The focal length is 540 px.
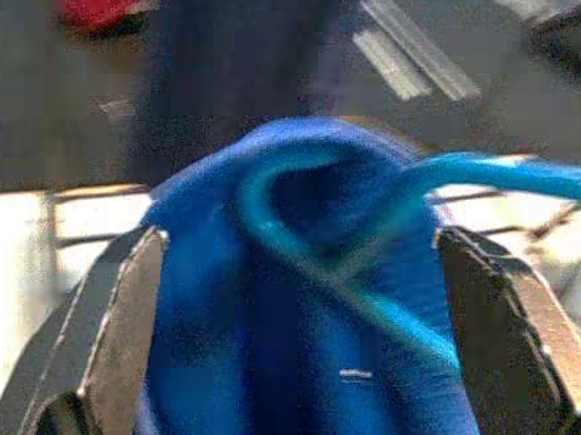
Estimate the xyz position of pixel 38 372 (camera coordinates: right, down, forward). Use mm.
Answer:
(-33, 20, 69)

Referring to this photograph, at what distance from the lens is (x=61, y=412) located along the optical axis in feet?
0.219

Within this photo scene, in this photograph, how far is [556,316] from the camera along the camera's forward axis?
0.266 feet

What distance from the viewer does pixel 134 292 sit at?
88 mm

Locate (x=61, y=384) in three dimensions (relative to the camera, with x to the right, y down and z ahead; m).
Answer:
(-0.029, 0.021, 0.067)

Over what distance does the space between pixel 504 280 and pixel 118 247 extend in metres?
0.064

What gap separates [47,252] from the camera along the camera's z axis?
3.238 ft

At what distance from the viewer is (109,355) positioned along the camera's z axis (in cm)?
7.5

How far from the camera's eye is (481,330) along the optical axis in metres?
0.092

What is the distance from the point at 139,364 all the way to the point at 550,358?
0.200 ft

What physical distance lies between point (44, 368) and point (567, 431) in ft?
0.220

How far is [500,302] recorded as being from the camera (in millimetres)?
87

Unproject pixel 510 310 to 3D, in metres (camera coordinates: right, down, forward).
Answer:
(0.033, 0.014, 0.084)

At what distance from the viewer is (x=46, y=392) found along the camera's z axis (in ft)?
0.217

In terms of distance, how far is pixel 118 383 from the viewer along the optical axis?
0.078 m
